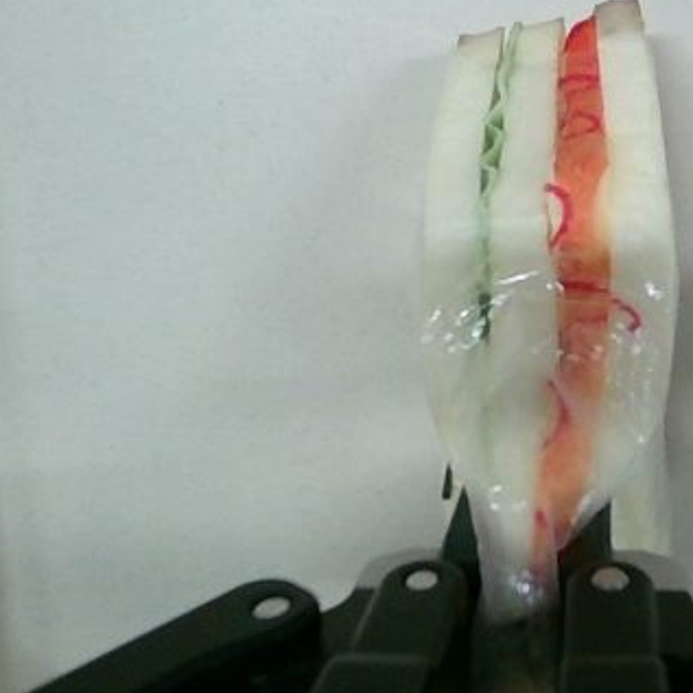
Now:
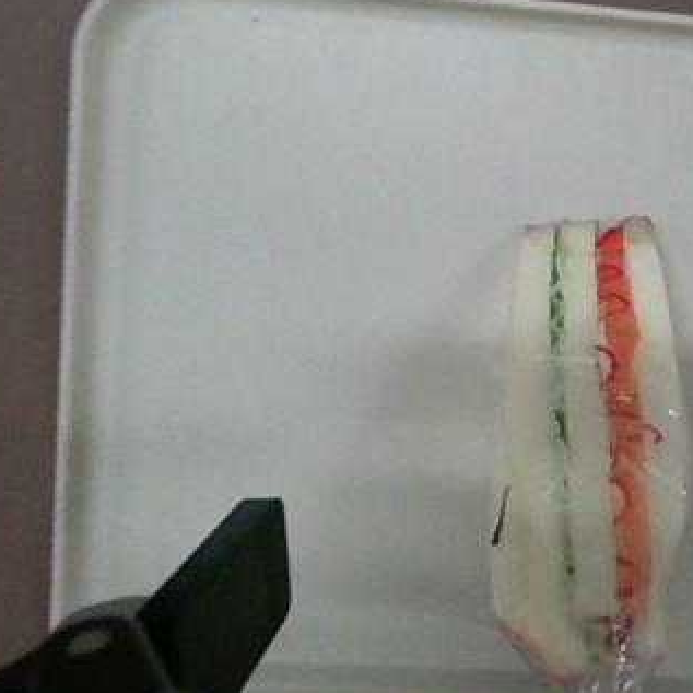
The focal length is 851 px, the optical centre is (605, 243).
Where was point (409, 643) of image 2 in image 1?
hidden
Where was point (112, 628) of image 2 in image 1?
on the gripper
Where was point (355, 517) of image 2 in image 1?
[323, 486]
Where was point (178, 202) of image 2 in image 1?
[29, 112]
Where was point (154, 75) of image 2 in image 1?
out of view
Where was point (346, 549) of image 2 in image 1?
[318, 527]
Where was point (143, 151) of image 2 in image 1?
out of view
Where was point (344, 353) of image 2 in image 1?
[276, 282]
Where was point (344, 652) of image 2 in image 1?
hidden
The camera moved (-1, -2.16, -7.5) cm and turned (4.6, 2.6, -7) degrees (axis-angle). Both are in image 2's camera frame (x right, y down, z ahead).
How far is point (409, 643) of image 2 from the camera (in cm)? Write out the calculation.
In image 1: hidden, so can't triangulate
Depth ≈ 31.4 cm
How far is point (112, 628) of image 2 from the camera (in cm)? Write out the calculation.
In image 1: it moves with the camera, so can't triangulate
Depth ≈ 10.9 cm
